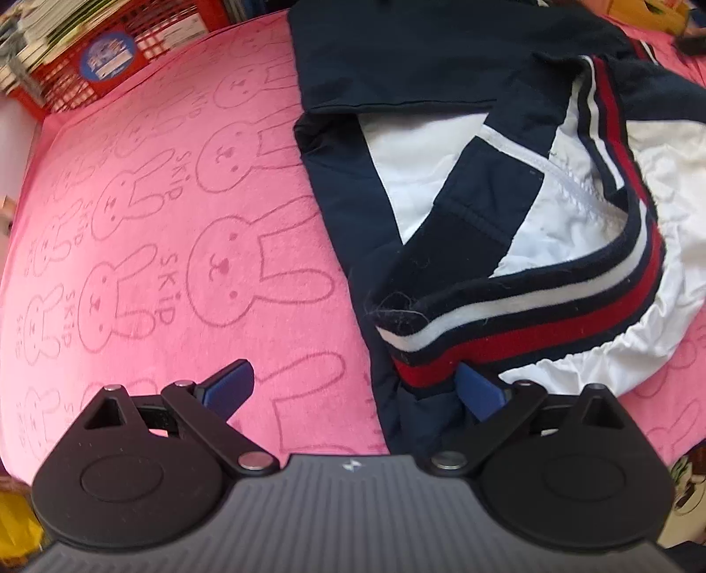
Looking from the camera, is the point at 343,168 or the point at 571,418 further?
the point at 343,168

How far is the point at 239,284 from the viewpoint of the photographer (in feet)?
0.669

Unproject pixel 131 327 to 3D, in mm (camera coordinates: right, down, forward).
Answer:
(-166, 27, 204)

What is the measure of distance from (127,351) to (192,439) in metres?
0.178

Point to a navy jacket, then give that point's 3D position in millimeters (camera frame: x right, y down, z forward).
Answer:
(423, 65), at (52, -169, 200)

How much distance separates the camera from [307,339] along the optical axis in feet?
0.623

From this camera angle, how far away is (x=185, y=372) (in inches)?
7.53

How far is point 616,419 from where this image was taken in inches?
2.51

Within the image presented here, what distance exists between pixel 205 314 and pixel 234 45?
311mm

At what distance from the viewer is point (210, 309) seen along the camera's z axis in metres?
0.201

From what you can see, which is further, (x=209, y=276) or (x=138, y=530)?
(x=209, y=276)

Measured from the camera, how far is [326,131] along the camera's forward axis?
0.691ft

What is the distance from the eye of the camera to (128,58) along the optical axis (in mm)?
287

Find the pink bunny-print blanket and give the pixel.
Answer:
(154, 220)

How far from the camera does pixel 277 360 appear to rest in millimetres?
188

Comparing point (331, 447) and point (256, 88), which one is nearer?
point (331, 447)

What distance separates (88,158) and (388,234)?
13.68 inches

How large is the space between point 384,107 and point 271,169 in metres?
0.092

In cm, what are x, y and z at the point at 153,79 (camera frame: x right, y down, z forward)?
(-24.6, -26.3, 28.5)

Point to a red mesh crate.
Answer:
(110, 57)
